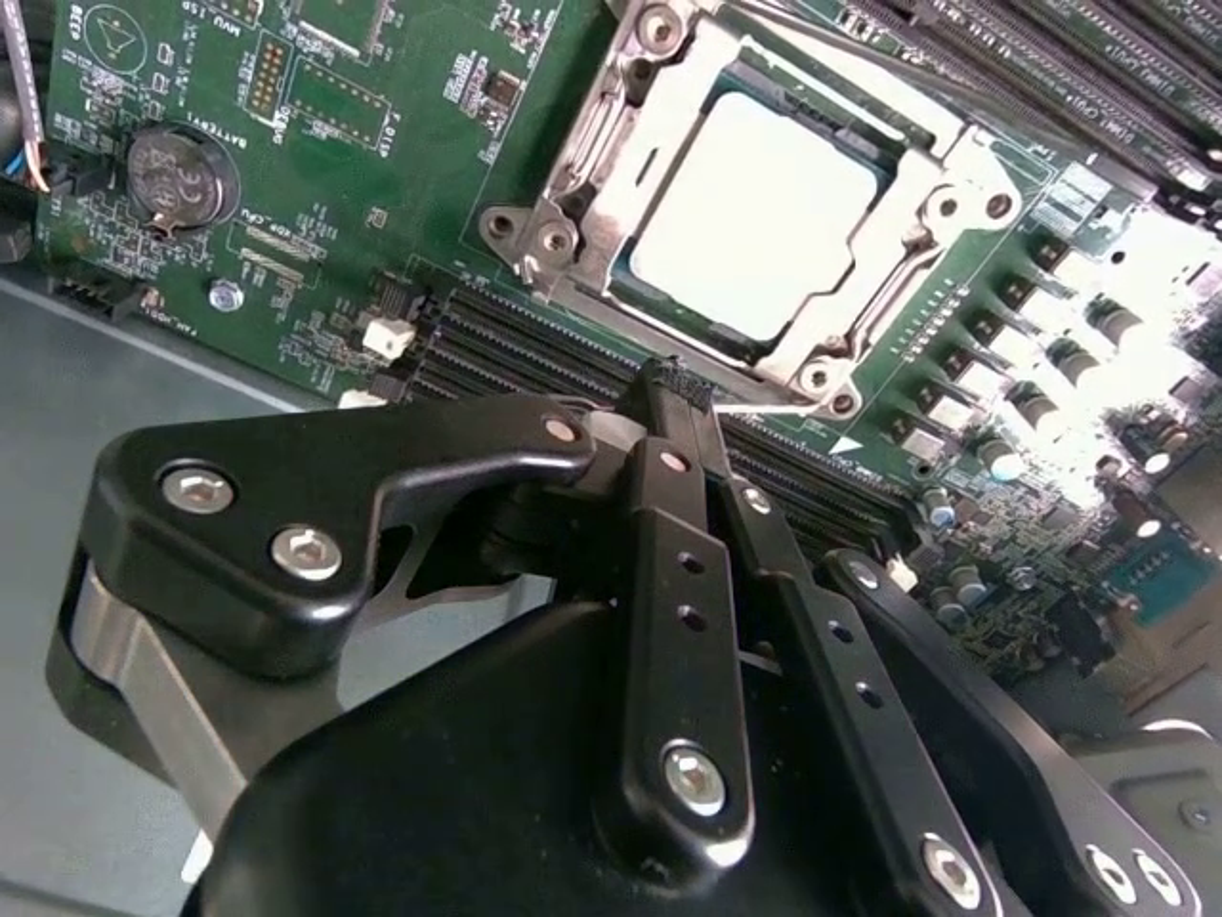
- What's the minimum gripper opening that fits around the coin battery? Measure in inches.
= 0.9
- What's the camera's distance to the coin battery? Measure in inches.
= 6.4
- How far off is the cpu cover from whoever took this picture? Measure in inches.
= 6.3
